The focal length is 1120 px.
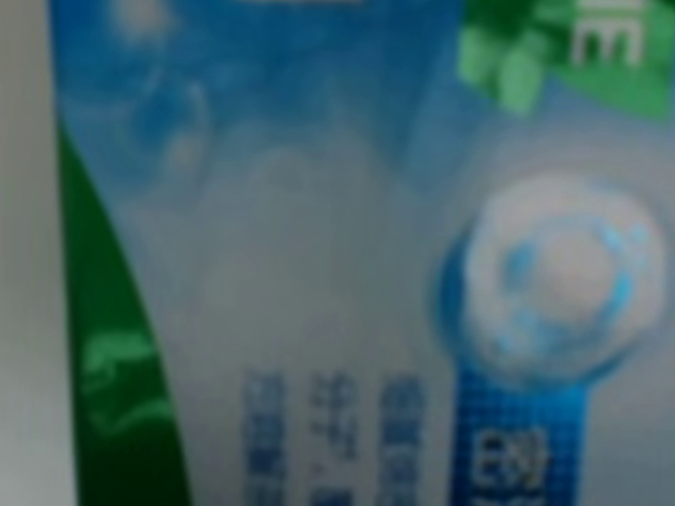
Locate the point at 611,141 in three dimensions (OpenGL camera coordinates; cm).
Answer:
(1.7, 0.7, -7.2)

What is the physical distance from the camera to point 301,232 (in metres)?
0.073

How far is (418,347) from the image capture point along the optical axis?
2.94 inches

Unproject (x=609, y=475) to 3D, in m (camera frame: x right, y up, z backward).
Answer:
(0.019, -0.015, -0.077)

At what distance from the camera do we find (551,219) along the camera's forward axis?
73mm

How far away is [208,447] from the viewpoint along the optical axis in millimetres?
77

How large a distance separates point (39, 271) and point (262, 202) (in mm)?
63

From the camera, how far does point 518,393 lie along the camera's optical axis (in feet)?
0.248

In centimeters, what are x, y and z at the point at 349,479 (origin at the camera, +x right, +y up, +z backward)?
(0.1, -1.6, -7.7)

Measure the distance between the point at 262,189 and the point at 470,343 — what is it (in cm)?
1.7

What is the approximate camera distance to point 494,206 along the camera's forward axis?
73 mm

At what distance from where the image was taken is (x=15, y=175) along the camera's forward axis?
12.5 centimetres

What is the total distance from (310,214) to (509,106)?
0.014 metres

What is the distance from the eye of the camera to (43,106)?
12.3 centimetres

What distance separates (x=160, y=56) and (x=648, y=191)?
1.26 inches

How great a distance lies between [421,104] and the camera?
0.071 metres
